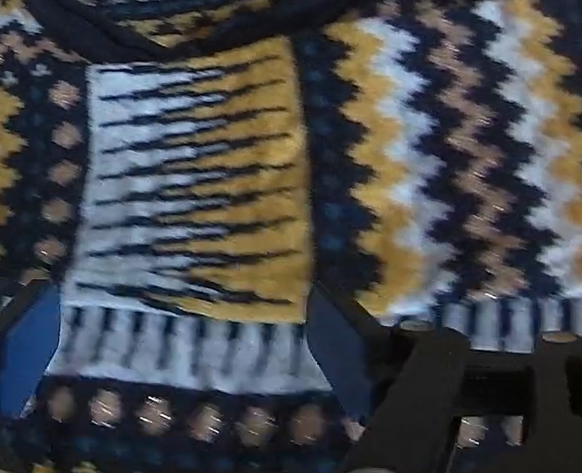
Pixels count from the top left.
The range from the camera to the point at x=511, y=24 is 244mm.
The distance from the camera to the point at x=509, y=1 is 246mm.
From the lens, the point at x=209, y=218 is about 235mm away.
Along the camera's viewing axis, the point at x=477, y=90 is 240mm out.
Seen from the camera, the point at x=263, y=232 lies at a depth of 230mm.
